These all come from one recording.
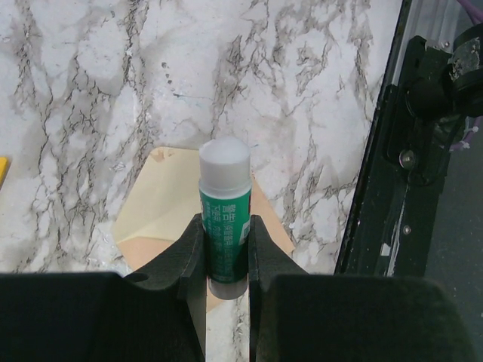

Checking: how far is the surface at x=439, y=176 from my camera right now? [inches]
about 16.8 inches
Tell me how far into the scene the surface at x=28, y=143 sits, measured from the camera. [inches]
about 10.9 inches
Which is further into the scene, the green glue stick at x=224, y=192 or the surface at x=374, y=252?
the surface at x=374, y=252
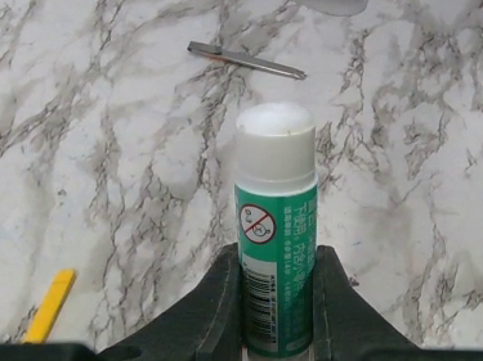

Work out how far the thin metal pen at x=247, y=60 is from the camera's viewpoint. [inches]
about 21.8 inches
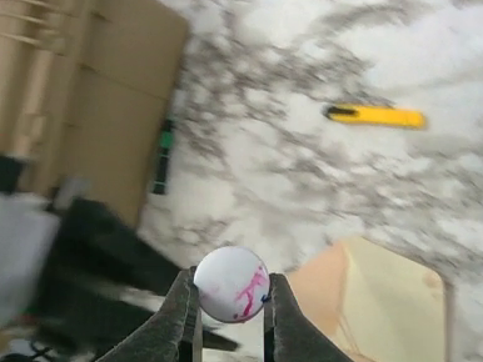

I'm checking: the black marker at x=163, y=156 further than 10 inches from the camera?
yes
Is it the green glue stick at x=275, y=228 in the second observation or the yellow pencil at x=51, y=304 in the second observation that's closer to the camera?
the green glue stick
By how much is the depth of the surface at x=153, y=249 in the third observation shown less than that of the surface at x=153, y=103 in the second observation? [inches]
10.6 inches
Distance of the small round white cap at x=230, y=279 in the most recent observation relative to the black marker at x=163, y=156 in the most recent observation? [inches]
about 20.4 inches
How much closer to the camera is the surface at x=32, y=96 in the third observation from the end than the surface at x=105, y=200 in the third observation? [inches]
12.3 inches
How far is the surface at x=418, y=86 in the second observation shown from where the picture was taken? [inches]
about 21.0 inches
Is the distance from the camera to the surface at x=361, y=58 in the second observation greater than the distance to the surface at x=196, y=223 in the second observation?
yes
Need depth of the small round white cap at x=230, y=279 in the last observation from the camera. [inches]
about 4.9 inches
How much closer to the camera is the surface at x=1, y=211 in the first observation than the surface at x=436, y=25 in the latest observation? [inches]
6.7 inches
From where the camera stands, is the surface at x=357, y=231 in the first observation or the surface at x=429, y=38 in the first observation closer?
the surface at x=357, y=231 in the first observation
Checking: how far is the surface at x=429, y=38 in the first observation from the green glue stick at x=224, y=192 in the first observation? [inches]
about 20.2 inches
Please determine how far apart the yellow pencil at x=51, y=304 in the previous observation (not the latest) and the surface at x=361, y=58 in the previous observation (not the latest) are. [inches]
about 15.6 inches
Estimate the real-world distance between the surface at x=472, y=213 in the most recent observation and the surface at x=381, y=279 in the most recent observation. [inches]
about 3.7 inches
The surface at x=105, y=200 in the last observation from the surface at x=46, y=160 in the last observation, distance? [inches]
about 4.1 inches
